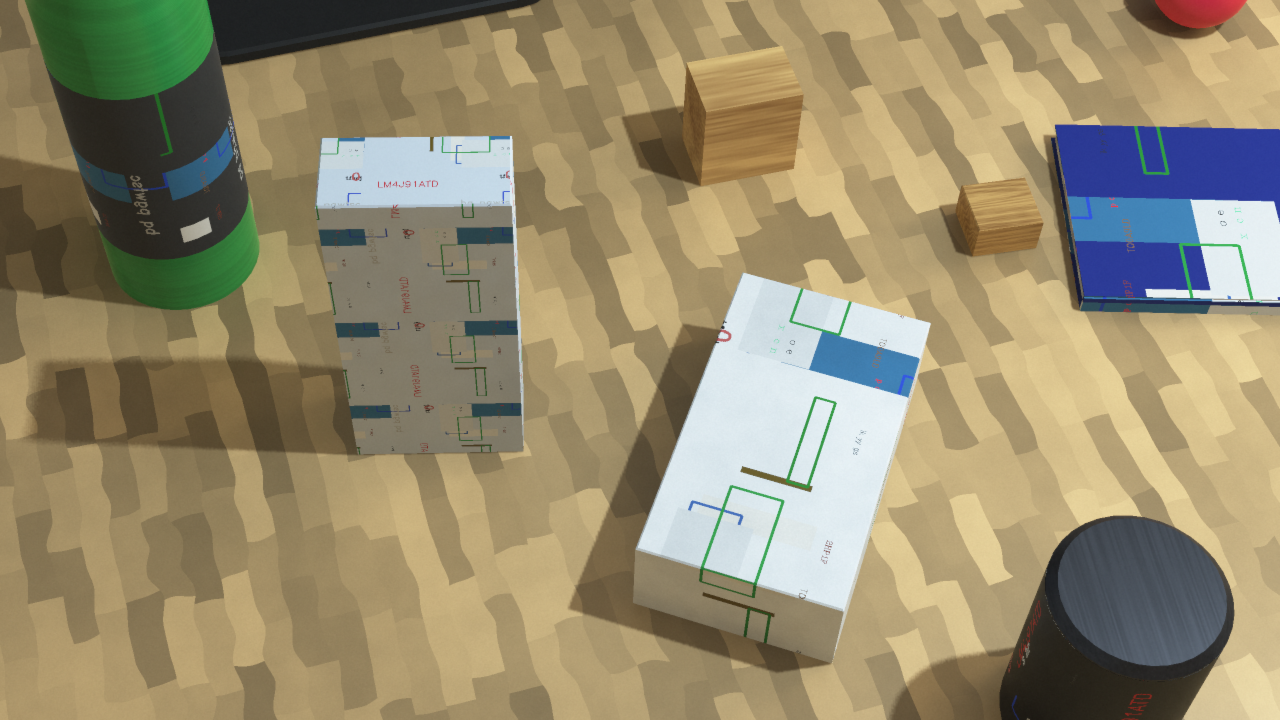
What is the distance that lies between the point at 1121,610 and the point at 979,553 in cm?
14.5

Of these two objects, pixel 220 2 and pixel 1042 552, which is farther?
pixel 220 2

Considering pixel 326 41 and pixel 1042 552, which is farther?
pixel 326 41

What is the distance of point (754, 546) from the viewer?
0.81m

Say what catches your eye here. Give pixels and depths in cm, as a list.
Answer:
- block [999, 216]: 96.3 cm

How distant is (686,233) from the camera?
97.9cm

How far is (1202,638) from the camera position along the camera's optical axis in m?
0.72

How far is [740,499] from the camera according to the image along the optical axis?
2.701ft

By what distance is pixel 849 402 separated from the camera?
2.809 feet

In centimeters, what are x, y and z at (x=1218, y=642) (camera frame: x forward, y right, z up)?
(71.9, 22.3, -10.9)

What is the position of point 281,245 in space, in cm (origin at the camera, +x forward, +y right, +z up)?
(96.7, -18.6, 5.9)

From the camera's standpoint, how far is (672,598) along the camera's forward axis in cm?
83.1

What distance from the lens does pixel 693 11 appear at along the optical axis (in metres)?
1.08

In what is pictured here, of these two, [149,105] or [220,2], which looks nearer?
[149,105]

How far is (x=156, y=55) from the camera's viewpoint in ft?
2.65

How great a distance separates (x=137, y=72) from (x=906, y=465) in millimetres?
398

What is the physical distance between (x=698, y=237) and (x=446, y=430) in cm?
18.5

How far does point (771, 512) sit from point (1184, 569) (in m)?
0.18
